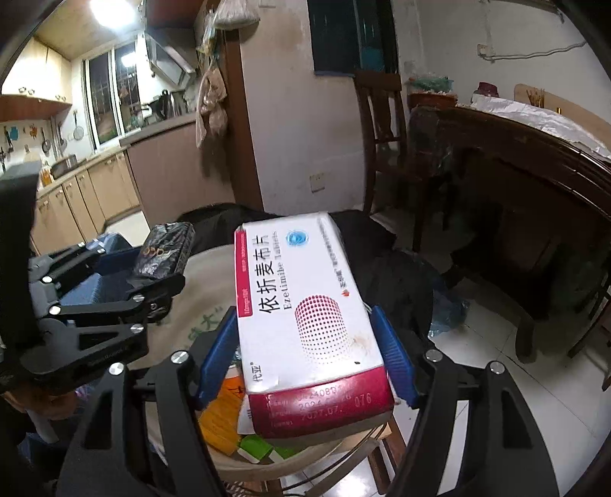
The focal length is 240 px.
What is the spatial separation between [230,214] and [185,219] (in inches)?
11.61

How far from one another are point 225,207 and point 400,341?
3.596 feet

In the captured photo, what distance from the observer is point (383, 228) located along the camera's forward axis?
117.2cm

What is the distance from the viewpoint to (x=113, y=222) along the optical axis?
78.62 inches

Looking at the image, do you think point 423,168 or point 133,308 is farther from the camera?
point 423,168

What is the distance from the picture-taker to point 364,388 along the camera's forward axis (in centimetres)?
8.2

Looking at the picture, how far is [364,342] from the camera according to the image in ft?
0.309

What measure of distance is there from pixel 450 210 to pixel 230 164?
127.8cm

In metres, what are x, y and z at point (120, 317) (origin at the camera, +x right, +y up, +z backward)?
(-0.108, -0.038, -0.099)

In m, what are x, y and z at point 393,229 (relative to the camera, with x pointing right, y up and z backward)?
(0.507, 0.134, -1.320)

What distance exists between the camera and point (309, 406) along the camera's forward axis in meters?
0.078

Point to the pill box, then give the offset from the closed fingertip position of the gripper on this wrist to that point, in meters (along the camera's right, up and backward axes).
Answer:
[306, 306], offset (-0.002, 0.012, 0.023)

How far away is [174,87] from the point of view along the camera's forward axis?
1568 millimetres

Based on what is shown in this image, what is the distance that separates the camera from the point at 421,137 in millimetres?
1220

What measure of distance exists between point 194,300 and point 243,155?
31.32 inches

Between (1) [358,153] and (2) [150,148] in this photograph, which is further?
(1) [358,153]

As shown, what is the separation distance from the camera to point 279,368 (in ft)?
0.286

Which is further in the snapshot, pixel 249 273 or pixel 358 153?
pixel 358 153
